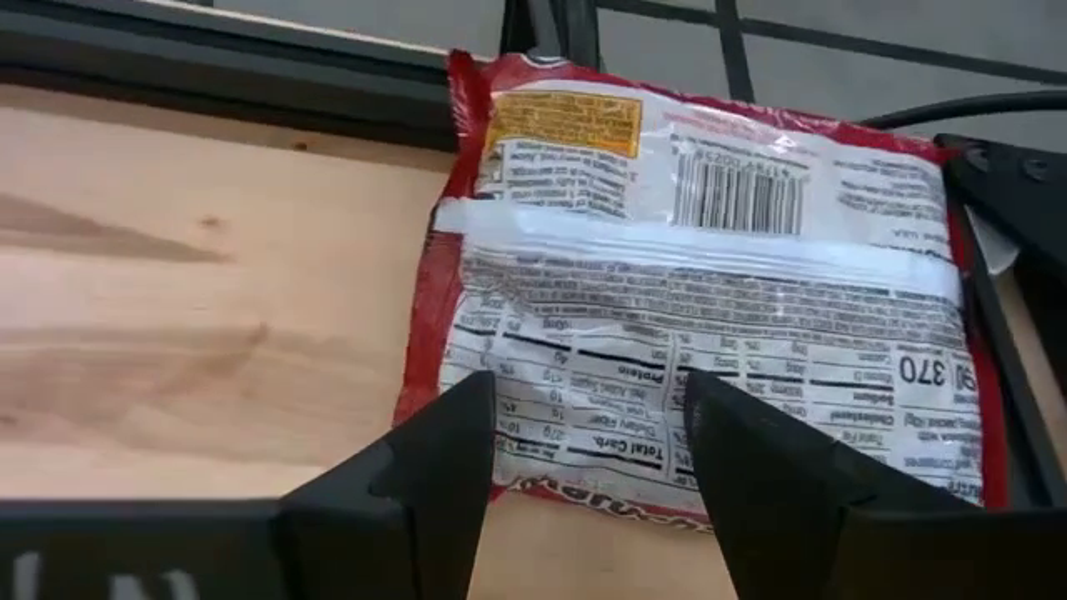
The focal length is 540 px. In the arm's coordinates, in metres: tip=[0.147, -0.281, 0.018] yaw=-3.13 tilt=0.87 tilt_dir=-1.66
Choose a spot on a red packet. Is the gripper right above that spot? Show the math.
Red packet: at (709, 285)
Spot straight below the gripper: (595, 394)
Error right in the picture ≈ 0.022 m
Error up in the picture ≈ 0.020 m
Picture right, in the arm's axes = (cos(yaw), sin(yaw)) = (cos(-3.13), sin(-3.13)) = (-1.000, -0.012)
Picture up, in the arm's axes = (-sin(yaw), cos(yaw)) = (0.012, -1.000)
Move = error right × picture right + error up × picture up = 0.022 × (-1.000, -0.012) + 0.020 × (0.012, -1.000) = (-0.022, -0.020) m
Goal = tip + move = (0.147, -0.281) + (-0.022, -0.020) = (0.125, -0.301) m
Distance to move = √((-0.022)² + (-0.020)²) = 0.030 m
Lined up (within 0.02 m)? 0.030 ≥ 0.02, so no
